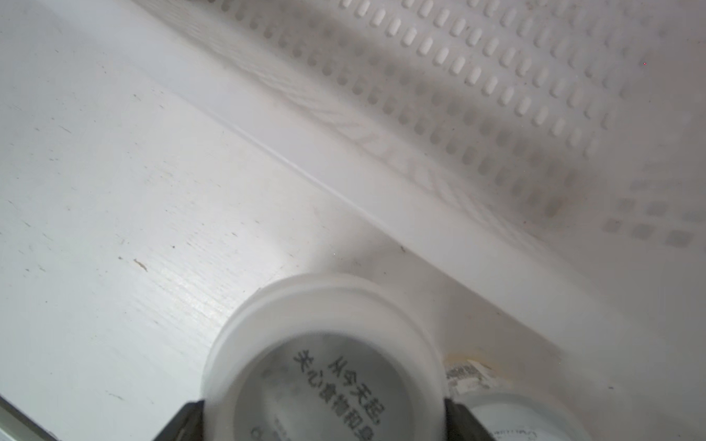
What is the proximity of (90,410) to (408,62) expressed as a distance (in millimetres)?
263

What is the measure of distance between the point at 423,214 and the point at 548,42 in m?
0.153

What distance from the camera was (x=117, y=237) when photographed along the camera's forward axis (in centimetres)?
19.4

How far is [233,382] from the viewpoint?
0.083 m

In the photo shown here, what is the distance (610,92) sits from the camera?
19.0 cm

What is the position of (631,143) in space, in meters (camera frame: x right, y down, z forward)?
(0.133, -0.035, 0.186)

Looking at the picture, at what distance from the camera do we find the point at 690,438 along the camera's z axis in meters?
0.194

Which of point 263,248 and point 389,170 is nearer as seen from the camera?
point 389,170

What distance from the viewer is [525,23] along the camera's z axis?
189 millimetres

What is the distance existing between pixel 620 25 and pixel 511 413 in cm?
18.0

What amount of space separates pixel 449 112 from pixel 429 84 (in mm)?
17

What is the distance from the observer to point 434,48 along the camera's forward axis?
0.189 m

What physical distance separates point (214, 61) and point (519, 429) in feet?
0.515

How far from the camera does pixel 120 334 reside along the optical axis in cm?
19.5

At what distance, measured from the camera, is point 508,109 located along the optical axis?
0.190 metres

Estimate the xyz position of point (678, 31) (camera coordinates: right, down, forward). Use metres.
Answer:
(0.155, -0.085, 0.188)

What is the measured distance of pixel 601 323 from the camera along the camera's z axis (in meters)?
0.089

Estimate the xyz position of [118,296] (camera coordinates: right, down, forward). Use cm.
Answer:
(-14.0, 4.2, 19.5)

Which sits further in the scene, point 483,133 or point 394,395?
point 483,133

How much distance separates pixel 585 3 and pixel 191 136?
21.5 centimetres

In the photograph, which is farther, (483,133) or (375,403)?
(483,133)
